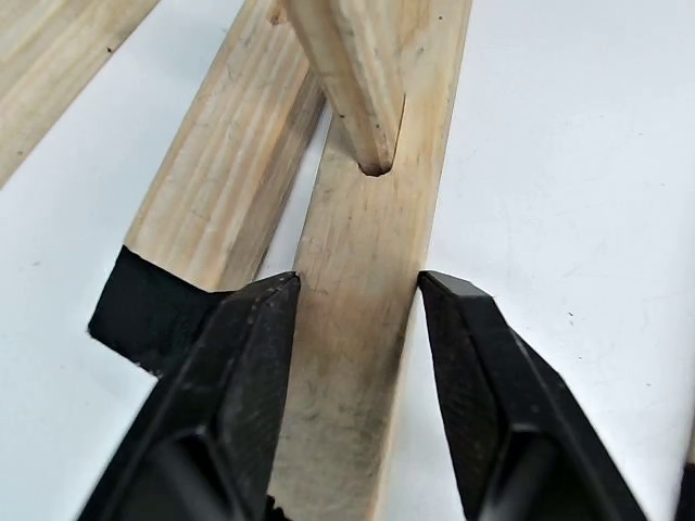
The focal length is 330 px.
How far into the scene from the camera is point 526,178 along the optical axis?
0.118 meters

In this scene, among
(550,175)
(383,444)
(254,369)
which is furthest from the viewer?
(550,175)

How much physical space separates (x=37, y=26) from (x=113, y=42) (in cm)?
3.0

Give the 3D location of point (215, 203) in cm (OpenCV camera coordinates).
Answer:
(-4.3, -2.1, 10.2)

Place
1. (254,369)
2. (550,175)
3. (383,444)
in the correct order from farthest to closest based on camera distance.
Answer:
(550,175) > (383,444) > (254,369)

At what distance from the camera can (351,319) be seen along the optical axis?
0.093 m

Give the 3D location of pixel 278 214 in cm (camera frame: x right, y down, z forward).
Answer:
(-2.7, -2.1, 12.0)

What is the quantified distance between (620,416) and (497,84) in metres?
0.121

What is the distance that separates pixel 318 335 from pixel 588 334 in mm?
85

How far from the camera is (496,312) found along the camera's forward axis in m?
0.069

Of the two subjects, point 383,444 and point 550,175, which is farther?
point 550,175

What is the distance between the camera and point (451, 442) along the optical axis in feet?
0.237

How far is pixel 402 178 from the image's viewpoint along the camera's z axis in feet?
0.340

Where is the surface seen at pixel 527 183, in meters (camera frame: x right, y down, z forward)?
(0.062, -0.032, 0.118)

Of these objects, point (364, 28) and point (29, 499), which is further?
point (29, 499)

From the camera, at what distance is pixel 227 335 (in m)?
0.062

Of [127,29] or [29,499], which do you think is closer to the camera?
[29,499]

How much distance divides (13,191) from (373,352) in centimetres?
16.7

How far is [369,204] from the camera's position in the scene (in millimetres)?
102

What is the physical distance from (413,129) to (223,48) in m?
0.073

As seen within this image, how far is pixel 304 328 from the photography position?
0.096 m

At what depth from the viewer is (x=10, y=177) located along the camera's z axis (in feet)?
0.460

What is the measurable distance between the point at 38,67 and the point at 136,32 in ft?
0.147
